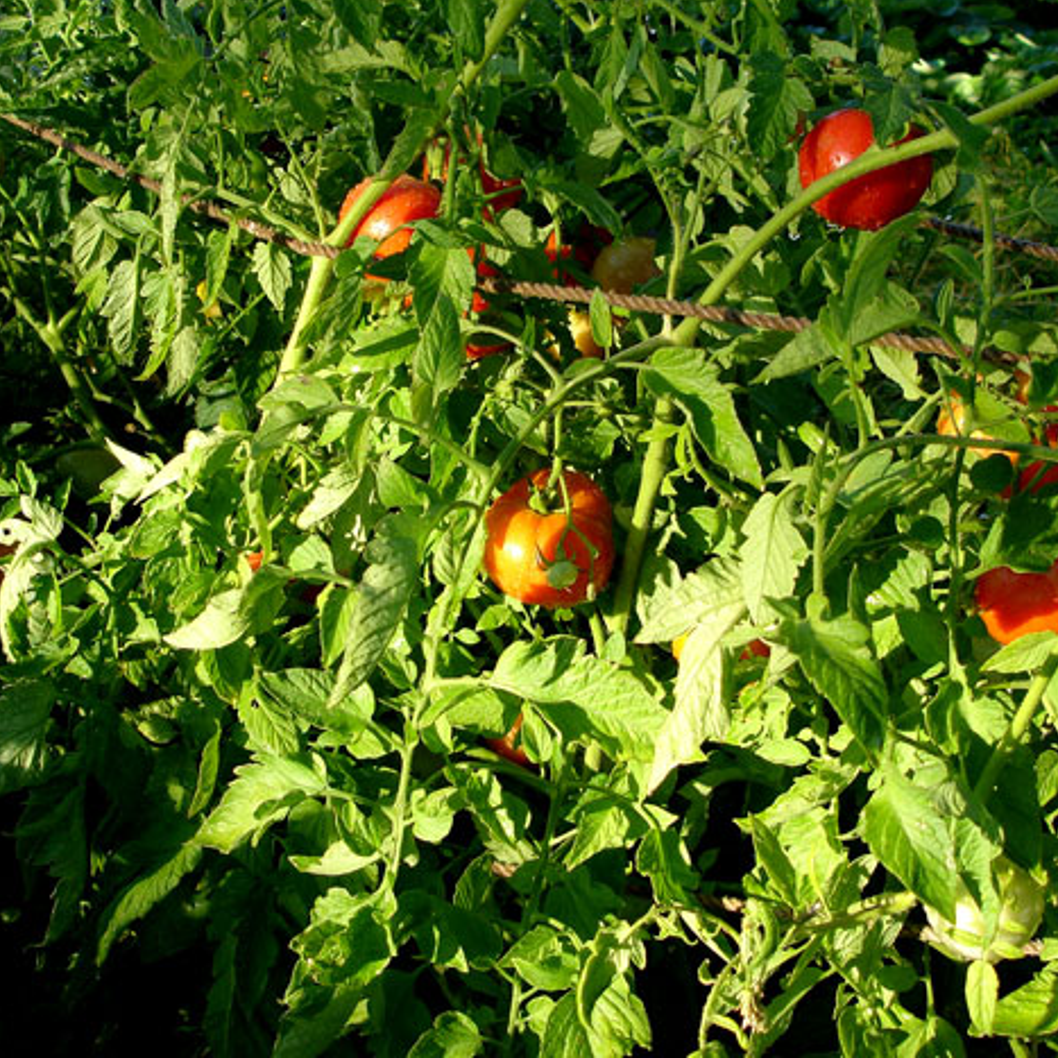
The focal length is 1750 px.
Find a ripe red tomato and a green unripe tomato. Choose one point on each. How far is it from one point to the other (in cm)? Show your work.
Ripe red tomato: pixel (1052, 596), depth: about 87.8 cm
Green unripe tomato: pixel (1007, 927), depth: about 85.1 cm
Gap in the image plane: about 16.1 cm
Depth gap = 87.8 - 85.1 = 2.7 cm
Total distance = sqrt(gap in the image plane^2 + depth gap^2) = sqrt(16.1^2 + 2.7^2) = 16.3 cm
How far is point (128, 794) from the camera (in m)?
1.054
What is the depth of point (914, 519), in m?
0.859
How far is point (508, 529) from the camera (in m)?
0.940
